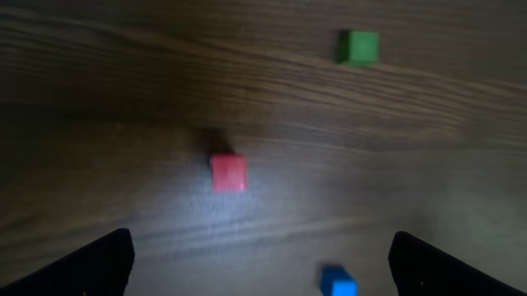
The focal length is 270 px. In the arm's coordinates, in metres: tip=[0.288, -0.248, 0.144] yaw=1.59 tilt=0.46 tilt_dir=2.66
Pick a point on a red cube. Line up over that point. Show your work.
Red cube: at (228, 172)
Going straight down, the gripper lands at: (228, 185)
Gap right in the picture ≈ 0.000 m
Gap up in the picture ≈ 0.010 m
Picture right, in the arm's axes = (cos(yaw), sin(yaw)) = (cos(1.59), sin(1.59)) = (-0.019, 1.000)
Picture up, in the arm's axes = (-sin(yaw), cos(yaw)) = (-1.000, -0.019)
Move = gap right × picture right + gap up × picture up = 0.000 × (-0.019, 1.000) + 0.010 × (-1.000, -0.019) = (-0.010, 0.000) m
Target = tip + move = (0.288, -0.248) + (-0.010, 0.000) = (0.278, -0.248) m
Length of the move = √((-0.010)² + 0.000²) = 0.010 m
Lined up to begin with (within 0.02 m)? 0.010 < 0.02, so yes
